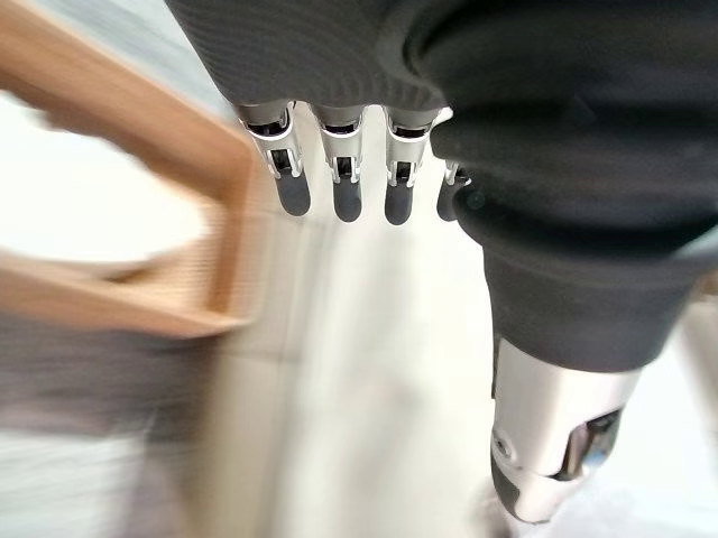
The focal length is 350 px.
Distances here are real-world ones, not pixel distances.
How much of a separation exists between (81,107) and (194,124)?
0.430ft

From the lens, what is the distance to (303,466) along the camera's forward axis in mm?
359

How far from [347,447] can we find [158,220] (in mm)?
334

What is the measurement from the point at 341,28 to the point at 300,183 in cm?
10.6

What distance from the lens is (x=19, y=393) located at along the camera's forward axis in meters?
0.423

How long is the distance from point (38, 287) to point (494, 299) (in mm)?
398

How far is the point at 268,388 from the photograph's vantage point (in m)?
0.403

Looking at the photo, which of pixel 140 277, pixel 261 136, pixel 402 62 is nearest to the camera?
pixel 402 62

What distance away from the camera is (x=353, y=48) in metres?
0.066

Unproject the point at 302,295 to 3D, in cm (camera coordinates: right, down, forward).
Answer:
(-8.1, 0.9, 45.5)

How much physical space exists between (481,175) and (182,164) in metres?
0.546

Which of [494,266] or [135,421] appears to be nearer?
[494,266]

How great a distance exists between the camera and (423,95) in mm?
77

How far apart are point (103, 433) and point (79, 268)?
9.62 inches

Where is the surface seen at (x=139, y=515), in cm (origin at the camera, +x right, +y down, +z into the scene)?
(-30.6, 31.0, 47.7)

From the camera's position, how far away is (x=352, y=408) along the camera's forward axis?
0.368 meters

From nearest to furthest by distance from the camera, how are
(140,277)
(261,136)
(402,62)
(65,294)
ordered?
(402,62)
(261,136)
(65,294)
(140,277)

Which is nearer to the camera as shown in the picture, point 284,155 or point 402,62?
point 402,62

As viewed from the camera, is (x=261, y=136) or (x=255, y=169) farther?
(x=255, y=169)

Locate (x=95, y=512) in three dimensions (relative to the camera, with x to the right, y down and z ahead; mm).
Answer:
(-344, 289, 446)

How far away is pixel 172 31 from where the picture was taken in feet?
2.352

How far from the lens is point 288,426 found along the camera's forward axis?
38.2 cm

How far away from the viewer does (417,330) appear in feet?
1.274
